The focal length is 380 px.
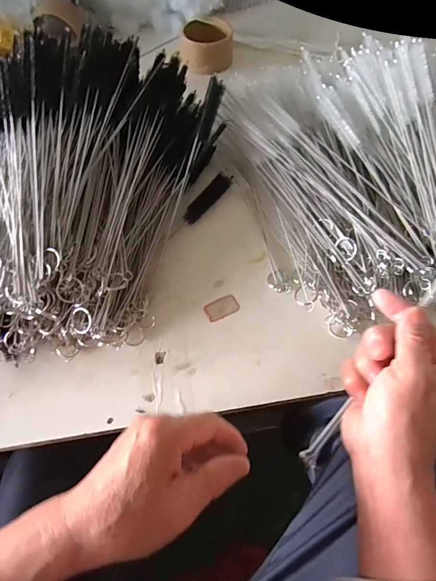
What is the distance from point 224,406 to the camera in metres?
0.365

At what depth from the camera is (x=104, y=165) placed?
0.419 m

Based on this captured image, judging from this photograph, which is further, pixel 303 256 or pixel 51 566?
pixel 303 256

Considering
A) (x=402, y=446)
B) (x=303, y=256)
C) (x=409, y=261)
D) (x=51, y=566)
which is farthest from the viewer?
(x=303, y=256)

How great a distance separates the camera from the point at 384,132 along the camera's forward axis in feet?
1.431

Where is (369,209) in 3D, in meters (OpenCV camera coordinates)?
(0.169, -0.091, 0.424)

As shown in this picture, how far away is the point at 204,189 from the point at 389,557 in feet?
1.334

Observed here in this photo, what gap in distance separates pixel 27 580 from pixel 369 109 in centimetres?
52.5

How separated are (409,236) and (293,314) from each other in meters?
0.147

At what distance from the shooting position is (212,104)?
446 mm

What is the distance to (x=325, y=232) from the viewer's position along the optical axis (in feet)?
1.389

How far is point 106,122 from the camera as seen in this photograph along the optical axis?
0.421 m

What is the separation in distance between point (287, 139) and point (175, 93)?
14.4 centimetres

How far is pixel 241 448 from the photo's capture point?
0.306m

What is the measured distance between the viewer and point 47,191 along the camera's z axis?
392mm

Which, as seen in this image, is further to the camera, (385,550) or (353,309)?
(353,309)

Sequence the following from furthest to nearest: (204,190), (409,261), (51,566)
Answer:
(204,190), (409,261), (51,566)

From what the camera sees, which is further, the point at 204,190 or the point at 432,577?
the point at 204,190

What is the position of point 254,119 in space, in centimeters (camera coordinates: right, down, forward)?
(4.4, -20.8, 46.2)

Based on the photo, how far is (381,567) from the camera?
10.07 inches

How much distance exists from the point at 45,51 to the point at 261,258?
33.6 cm

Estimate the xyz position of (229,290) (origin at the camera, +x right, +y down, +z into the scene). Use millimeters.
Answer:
(13, 0, 424)

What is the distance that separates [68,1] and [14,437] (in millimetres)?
660
